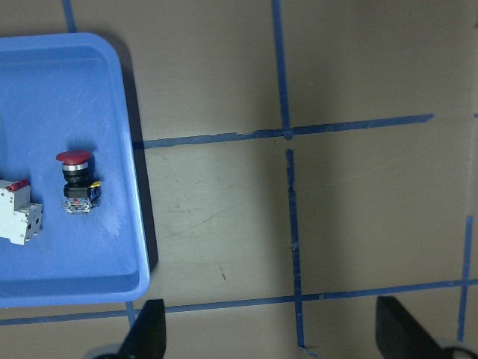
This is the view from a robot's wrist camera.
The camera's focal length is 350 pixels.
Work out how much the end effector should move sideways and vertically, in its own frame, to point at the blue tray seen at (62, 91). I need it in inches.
left 8.4, up 5.2
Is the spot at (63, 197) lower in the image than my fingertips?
no
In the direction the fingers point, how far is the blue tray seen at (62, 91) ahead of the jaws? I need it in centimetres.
24.4
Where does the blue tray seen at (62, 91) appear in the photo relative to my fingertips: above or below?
above
